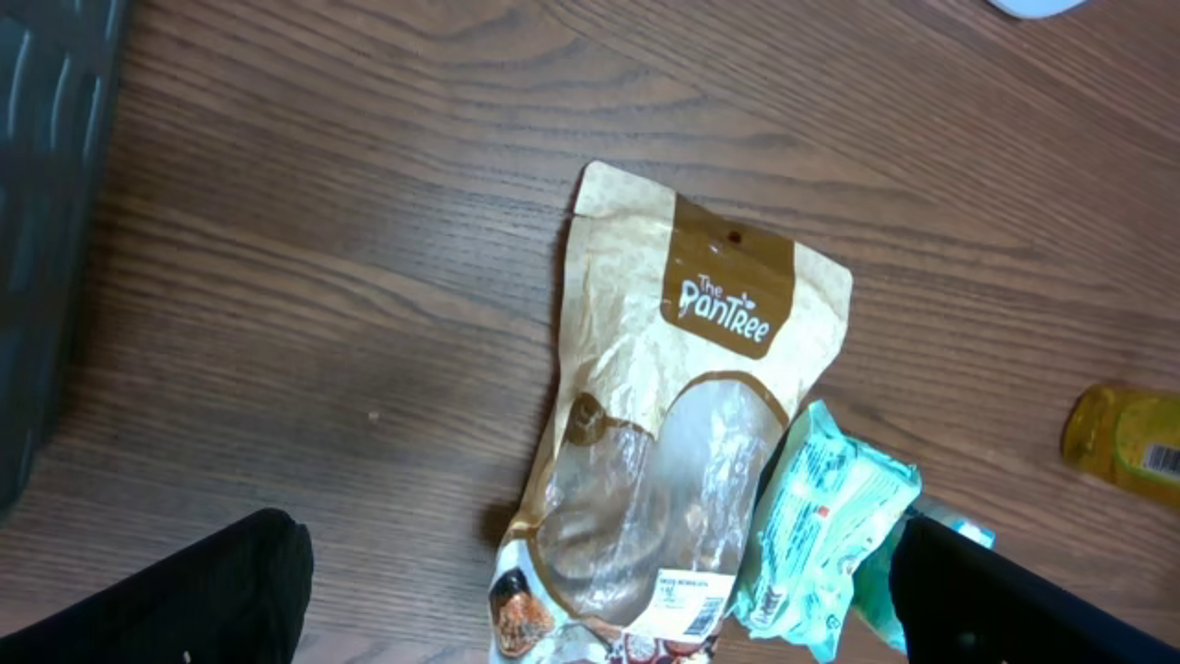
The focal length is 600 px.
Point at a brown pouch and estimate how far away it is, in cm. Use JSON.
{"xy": [703, 303], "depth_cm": 26.2}
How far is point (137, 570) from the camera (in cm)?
23.7
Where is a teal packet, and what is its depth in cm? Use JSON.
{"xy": [841, 491], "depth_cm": 29.6}
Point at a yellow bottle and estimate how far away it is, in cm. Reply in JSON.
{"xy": [1120, 443], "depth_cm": 35.4}
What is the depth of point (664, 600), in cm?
26.6
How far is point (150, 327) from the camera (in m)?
0.227
